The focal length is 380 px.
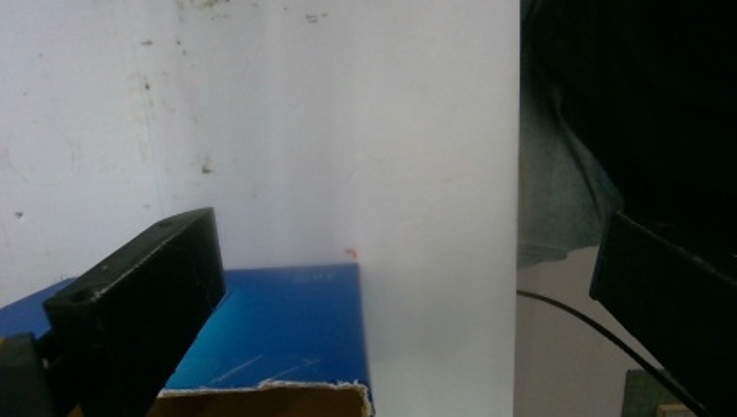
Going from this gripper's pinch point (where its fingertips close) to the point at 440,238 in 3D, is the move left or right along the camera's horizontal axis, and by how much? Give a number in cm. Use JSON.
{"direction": "right", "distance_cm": 5.2}

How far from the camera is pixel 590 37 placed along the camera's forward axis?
1.141 feet

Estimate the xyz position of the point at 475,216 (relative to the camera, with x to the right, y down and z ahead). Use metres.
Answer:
(0.092, 0.007, 0.320)

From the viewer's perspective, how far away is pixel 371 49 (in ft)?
0.95

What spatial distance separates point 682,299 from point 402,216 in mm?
250

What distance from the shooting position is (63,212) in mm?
303

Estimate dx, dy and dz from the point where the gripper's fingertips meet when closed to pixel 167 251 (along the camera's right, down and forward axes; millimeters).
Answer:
(-50, 2, -38)

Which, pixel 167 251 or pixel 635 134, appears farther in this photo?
pixel 635 134

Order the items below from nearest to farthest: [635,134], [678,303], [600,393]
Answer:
[678,303] < [635,134] < [600,393]

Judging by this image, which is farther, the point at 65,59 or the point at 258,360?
the point at 65,59

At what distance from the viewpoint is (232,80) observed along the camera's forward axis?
0.953ft

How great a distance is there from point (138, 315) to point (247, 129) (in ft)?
0.82

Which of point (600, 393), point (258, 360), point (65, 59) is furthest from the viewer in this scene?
point (600, 393)

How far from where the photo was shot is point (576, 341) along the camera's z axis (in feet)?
3.38

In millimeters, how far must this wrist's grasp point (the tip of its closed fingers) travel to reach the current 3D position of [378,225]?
205

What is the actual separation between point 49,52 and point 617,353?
1318mm

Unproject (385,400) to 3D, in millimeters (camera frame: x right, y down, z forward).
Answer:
(17, 179, 349)

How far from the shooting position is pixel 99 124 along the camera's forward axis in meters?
0.29

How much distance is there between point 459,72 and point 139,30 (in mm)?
246

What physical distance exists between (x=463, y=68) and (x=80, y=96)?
29.8 centimetres

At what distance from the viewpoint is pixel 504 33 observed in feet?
0.96

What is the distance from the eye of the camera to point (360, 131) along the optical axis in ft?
0.99

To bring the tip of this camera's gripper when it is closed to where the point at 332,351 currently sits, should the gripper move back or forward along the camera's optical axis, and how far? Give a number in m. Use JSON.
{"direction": "forward", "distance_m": 0.077}

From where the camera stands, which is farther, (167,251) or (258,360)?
(258,360)

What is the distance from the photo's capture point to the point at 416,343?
339 millimetres

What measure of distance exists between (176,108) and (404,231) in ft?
0.68

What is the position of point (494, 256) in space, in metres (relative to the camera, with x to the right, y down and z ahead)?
(0.111, 0.042, 0.327)
